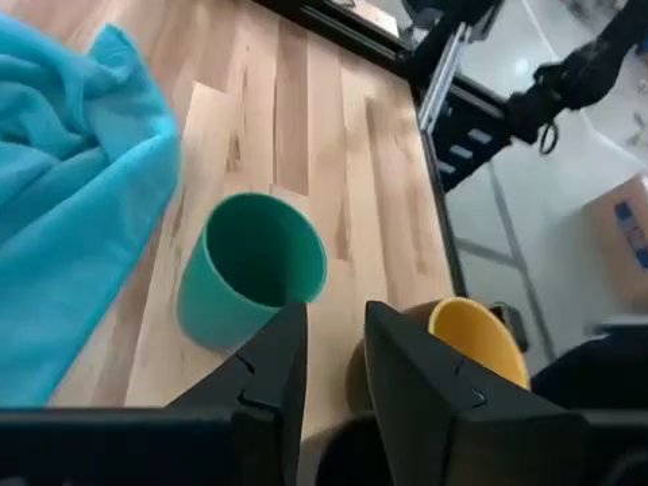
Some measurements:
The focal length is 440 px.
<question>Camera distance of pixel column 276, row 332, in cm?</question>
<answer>8.4 cm</answer>
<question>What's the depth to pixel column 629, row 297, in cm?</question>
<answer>283.0 cm</answer>
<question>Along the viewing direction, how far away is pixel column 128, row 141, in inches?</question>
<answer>13.4 in</answer>
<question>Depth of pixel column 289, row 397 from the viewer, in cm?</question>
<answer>6.4 cm</answer>
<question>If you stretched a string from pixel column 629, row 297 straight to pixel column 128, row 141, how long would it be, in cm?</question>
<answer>327.4 cm</answer>
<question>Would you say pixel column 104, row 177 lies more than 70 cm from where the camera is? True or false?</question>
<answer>False</answer>
